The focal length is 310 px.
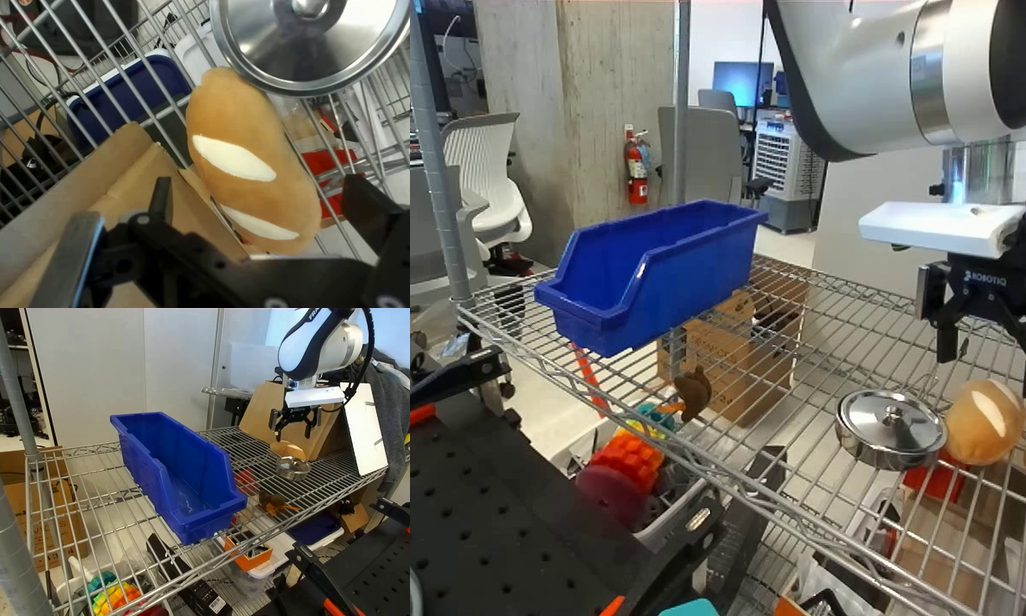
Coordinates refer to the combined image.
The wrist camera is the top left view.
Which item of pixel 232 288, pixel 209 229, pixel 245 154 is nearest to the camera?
pixel 232 288

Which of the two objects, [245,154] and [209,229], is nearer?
[245,154]

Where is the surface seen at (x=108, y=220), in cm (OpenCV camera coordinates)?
(-6.1, 4.2, 19.8)

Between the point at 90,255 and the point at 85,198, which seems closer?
the point at 90,255

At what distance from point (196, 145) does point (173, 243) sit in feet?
0.31

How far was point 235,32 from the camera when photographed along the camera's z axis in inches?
6.48

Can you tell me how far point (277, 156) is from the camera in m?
0.18

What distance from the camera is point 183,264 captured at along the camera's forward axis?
8.9 cm

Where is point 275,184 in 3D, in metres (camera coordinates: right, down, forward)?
(0.040, 0.017, 0.177)

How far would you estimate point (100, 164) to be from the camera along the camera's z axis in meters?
0.20

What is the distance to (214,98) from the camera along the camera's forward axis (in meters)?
0.18

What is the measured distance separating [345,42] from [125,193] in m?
0.16

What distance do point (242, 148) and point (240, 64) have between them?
0.148 ft

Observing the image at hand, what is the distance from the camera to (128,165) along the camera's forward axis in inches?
8.70

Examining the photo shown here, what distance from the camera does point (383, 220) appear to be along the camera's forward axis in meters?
0.12

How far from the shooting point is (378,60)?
0.519 ft

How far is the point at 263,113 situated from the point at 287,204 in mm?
54

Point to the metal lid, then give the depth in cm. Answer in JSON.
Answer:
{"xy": [311, 54], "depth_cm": 16.3}
